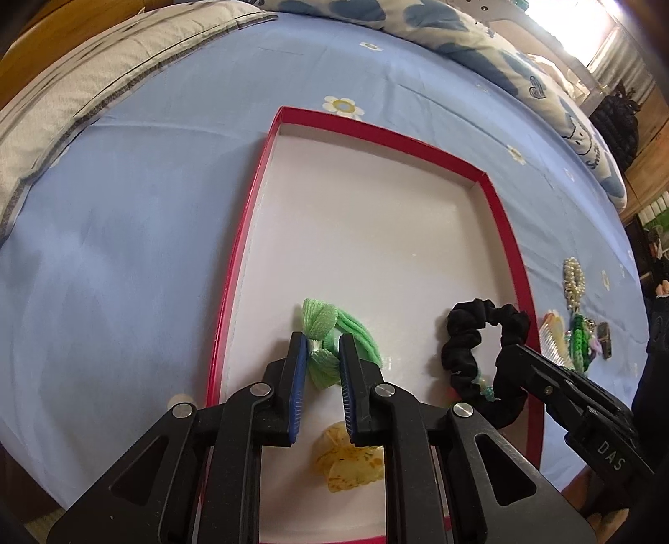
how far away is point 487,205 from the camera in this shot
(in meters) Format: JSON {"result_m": 0.21}
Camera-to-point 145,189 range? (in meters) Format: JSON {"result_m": 0.15}
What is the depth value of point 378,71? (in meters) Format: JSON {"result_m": 0.30}
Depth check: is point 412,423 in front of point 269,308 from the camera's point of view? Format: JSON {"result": true}
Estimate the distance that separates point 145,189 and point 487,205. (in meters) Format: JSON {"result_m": 0.30}
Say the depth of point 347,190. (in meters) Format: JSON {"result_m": 0.18}
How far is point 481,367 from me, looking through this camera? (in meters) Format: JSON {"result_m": 0.15}
